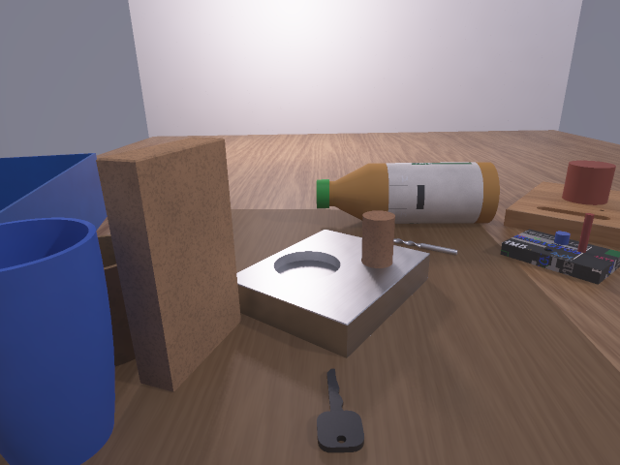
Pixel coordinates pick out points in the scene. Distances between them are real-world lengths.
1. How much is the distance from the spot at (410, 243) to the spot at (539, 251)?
101 mm
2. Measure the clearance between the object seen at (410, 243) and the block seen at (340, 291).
51 mm
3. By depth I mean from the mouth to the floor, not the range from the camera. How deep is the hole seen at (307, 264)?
8 mm
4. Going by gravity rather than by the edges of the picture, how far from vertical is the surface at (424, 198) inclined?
6 deg
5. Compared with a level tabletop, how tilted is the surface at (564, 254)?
1 deg
